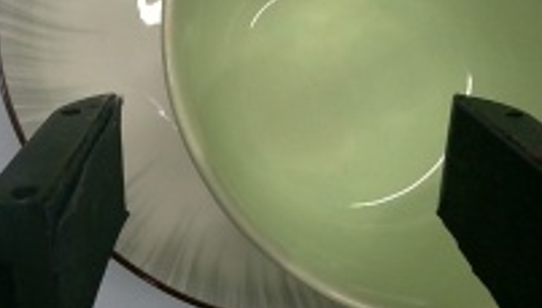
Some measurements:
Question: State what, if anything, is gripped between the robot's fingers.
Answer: The fingers are open and don't appear to be gripping anything.

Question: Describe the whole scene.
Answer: A glossy green bowl, partly out of frame, sits over a larger greyish dish with radial streaks and a thin dark rim. The dishes are on a pale bluish-grey surface. Two dark gripper fingers reach in from the left and right sides.

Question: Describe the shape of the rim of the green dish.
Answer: The visible part of its rim is a smooth, rounded curve.

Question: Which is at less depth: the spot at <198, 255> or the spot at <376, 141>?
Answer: the spot at <198, 255>

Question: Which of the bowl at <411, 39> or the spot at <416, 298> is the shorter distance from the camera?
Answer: the spot at <416, 298>

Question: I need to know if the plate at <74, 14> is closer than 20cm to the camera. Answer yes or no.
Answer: yes

